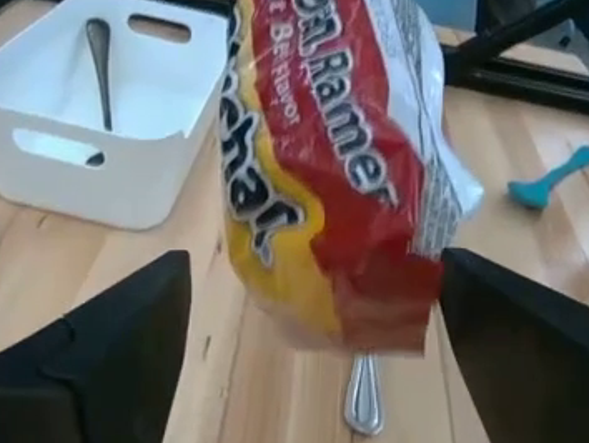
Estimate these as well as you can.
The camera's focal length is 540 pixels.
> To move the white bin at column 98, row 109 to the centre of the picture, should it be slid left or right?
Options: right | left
right
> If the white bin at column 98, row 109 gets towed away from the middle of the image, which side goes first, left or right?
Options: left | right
left
